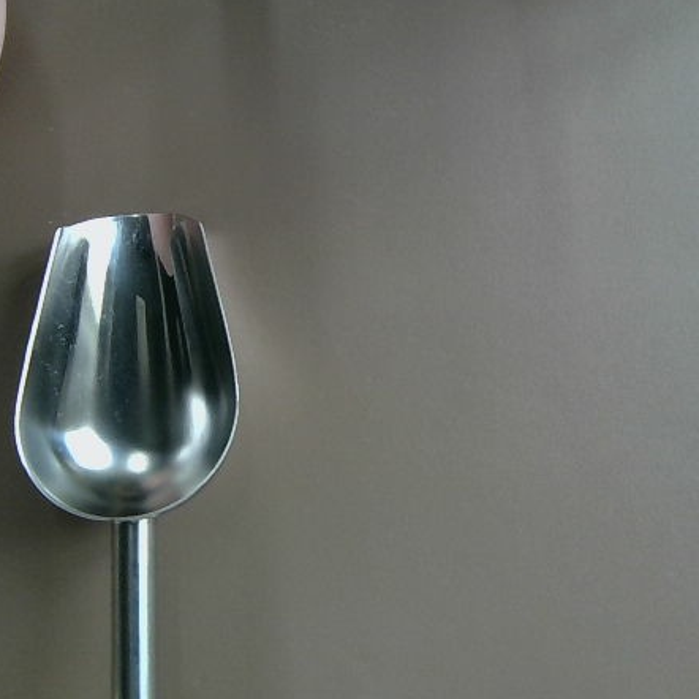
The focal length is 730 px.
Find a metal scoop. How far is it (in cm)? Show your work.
Location: (128, 394)
Opposite edges: (17, 439), (209, 477)
Apparent size = √((209 − 17)² + (477 − 439)²) = 196 px
Physical size ≈ 8.5 cm
Depth = focal length × physical size ÷ apparent size = 730 × 8.5 ÷ 196 = 31.7 cm
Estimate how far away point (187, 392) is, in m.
0.343
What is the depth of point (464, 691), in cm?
35.0
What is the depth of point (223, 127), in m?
0.371
